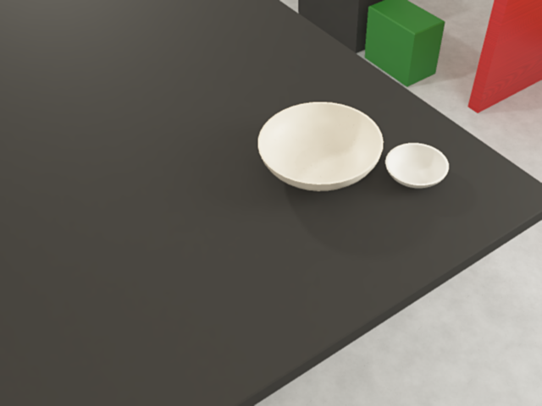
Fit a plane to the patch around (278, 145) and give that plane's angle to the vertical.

51°

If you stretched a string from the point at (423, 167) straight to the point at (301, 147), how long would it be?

0.196 m

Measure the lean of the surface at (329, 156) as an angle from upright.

90°

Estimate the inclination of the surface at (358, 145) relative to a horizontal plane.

36°

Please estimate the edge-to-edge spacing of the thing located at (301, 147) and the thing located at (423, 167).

0.016 m

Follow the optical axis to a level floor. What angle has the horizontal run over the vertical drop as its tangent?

43°

